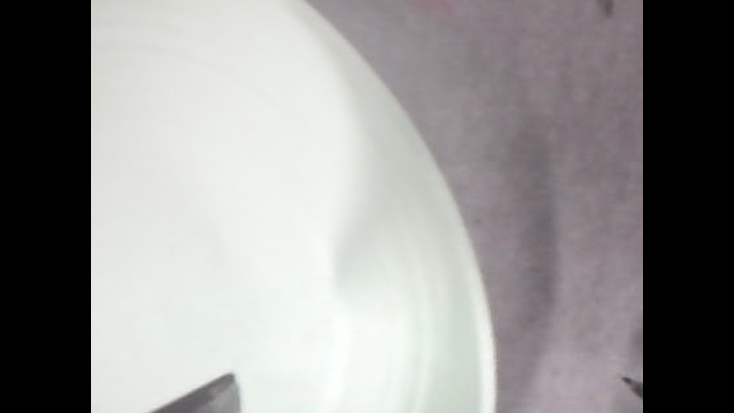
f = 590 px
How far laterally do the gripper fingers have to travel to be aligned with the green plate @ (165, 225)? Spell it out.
Left: seventy-seven millimetres.
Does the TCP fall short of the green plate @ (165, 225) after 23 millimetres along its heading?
Yes.
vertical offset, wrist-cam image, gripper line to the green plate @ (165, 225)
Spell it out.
Up: twenty-four millimetres.
